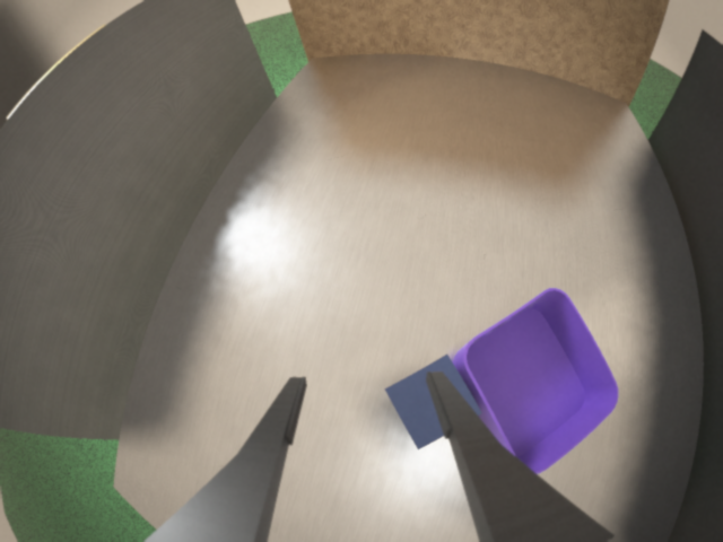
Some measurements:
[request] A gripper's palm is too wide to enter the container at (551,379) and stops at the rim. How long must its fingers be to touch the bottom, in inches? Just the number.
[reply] 2.0
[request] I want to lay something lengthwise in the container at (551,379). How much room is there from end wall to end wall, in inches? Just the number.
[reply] 4.5
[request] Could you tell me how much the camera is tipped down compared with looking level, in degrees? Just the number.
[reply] 64
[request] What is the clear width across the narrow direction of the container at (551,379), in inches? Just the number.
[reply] 4.0
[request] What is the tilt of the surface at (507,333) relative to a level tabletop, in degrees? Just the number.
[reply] 0
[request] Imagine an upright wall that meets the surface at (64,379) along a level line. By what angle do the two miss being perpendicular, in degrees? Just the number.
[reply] 90
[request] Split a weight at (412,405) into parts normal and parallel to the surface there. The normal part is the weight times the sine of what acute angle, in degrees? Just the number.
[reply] 90
